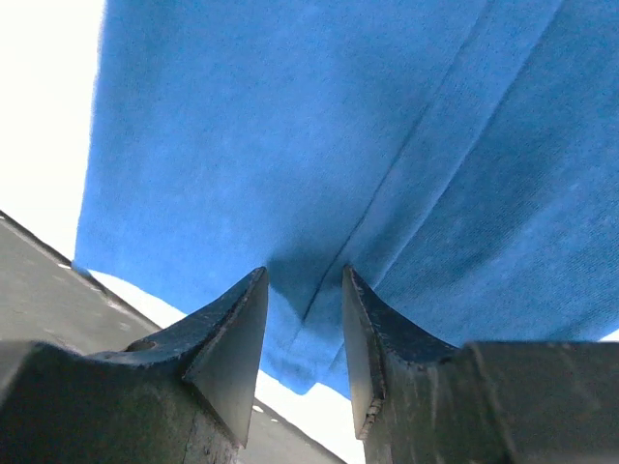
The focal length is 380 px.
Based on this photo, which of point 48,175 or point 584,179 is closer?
point 584,179

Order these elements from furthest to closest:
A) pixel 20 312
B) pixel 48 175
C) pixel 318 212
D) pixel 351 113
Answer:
pixel 20 312, pixel 48 175, pixel 318 212, pixel 351 113

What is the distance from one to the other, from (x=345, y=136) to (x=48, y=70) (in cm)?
11.5

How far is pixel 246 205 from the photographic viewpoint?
0.471 ft

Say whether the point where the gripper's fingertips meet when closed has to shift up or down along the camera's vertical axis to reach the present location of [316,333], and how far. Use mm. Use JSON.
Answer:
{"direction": "down", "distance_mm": 27}

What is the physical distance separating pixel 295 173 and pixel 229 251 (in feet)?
0.157

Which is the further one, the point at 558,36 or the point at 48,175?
the point at 48,175

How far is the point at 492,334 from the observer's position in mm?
149

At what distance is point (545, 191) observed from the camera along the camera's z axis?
116mm

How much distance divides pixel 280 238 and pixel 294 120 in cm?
4.6

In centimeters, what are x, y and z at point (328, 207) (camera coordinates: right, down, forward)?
(0.4, -0.8, 13.5)

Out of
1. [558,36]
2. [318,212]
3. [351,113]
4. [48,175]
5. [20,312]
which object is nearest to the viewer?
[558,36]

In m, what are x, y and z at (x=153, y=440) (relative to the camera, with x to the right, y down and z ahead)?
(-0.025, 0.032, 0.057)

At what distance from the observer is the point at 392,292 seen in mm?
148

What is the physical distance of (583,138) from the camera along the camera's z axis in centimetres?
10.5

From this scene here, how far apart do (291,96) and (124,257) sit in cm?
11.5

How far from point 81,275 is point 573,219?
0.228 metres

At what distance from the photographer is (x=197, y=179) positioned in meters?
0.144

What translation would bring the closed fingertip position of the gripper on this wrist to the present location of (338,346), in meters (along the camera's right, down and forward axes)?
(0.015, 0.033, 0.019)

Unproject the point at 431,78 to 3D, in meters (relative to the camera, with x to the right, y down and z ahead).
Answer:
(0.032, -0.043, 0.107)

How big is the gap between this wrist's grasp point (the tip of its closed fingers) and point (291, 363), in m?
0.055

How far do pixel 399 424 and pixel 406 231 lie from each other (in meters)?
0.082

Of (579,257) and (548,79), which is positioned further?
(579,257)

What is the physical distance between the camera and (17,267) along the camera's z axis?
0.700 feet

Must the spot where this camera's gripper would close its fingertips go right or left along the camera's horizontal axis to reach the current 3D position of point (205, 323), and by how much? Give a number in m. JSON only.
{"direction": "left", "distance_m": 0.021}

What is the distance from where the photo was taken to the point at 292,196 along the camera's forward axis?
0.447 feet

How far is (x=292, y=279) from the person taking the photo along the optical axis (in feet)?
0.511
